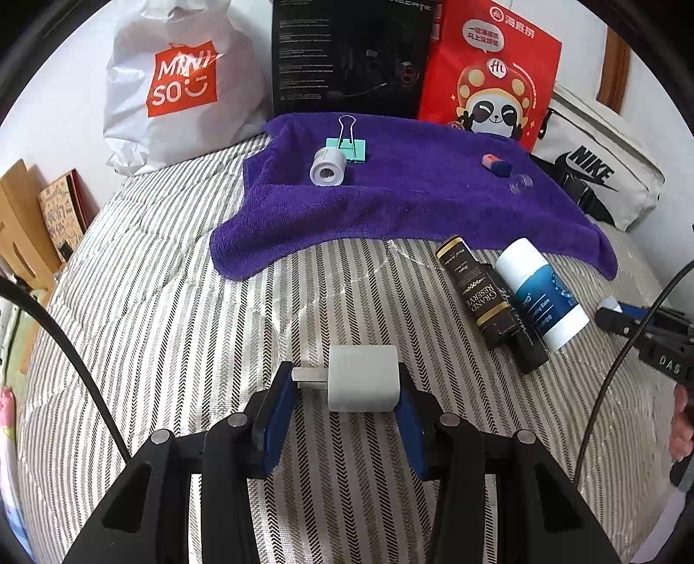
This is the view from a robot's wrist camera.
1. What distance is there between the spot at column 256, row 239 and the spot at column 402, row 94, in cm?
31.4 centimeters
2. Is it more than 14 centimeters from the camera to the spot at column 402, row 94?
Yep
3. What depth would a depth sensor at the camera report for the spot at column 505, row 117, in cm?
28.5 centimeters
